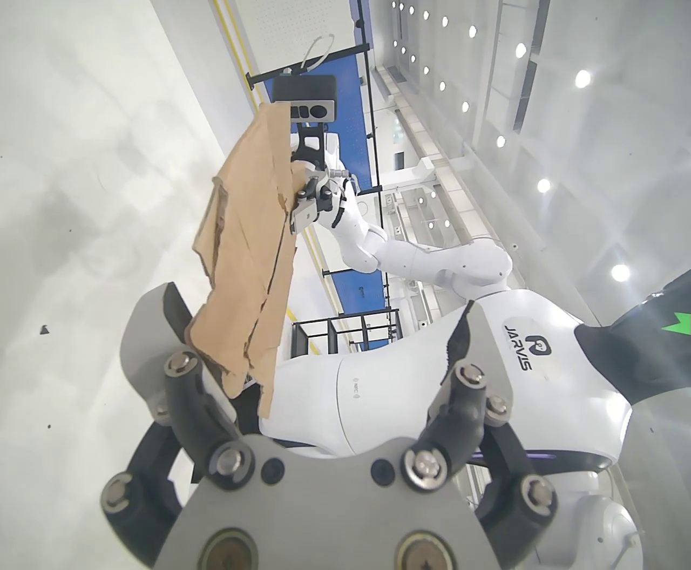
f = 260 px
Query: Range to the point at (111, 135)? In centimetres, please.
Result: About 30.3 cm.
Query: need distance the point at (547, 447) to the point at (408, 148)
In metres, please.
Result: About 7.122 m.
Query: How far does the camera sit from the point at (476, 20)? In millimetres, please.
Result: About 4111 mm.
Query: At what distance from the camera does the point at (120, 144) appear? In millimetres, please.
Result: About 316 mm.
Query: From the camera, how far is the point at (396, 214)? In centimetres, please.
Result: About 629.3 cm.
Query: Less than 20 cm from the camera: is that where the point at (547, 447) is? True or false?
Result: False.
